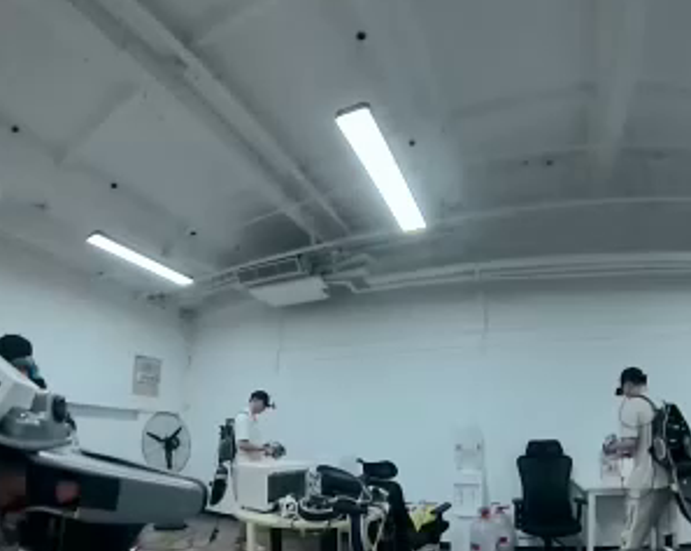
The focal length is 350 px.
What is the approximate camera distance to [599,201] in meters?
2.470

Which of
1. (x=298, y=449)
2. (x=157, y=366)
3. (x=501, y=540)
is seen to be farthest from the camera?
(x=157, y=366)

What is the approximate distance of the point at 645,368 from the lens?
2481 mm

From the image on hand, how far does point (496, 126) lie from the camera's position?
2913mm

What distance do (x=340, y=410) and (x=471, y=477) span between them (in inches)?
63.19

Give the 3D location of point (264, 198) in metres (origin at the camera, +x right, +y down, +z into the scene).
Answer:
(-0.810, -0.782, 3.692)

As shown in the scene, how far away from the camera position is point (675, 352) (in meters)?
2.408

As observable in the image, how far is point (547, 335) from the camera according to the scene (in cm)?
304.0

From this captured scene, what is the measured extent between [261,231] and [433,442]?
298.8cm

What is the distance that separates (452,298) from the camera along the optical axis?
366.8 centimetres

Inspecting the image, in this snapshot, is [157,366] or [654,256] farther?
[157,366]

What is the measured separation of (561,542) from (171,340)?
5.602 meters

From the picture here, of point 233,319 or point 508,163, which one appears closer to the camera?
point 508,163

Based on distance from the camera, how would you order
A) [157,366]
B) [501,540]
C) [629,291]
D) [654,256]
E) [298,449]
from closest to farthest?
[501,540] < [654,256] < [629,291] < [298,449] < [157,366]

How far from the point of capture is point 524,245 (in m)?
3.401

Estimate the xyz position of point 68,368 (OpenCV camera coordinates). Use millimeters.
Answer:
(-3356, 862, 3674)

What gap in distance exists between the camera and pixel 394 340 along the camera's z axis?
374.6 cm

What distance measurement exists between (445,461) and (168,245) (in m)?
3.923

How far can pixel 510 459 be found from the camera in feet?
8.726

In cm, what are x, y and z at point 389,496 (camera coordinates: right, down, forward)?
(25.7, 136.9, 189.1)

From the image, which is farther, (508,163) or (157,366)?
(157,366)

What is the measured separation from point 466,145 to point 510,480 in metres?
3.078

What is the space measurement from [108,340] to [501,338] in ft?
15.568
